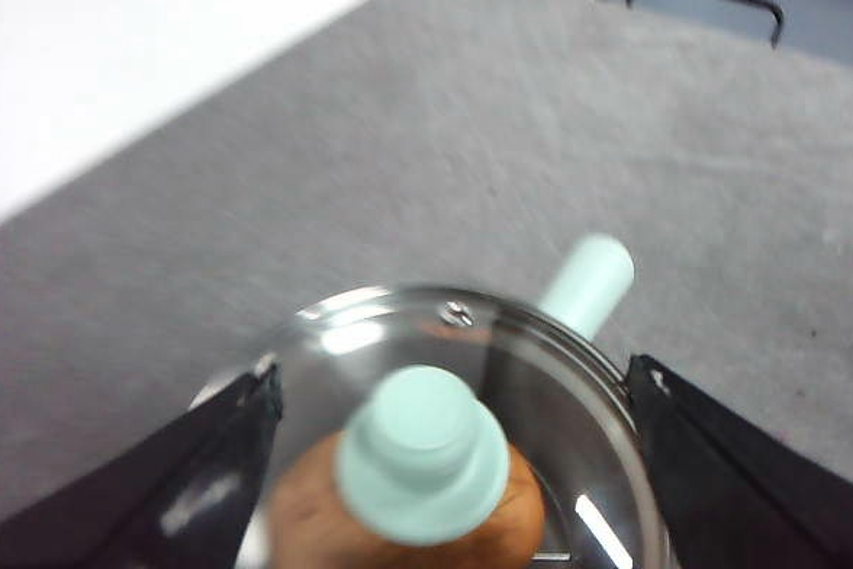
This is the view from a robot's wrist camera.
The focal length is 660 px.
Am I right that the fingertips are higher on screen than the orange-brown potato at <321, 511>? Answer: yes
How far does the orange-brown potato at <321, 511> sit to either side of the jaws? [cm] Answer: left by 4.4 centimetres
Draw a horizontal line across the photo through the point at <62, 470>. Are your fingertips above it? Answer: yes
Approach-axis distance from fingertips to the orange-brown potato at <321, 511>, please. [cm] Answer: 5.9 centimetres
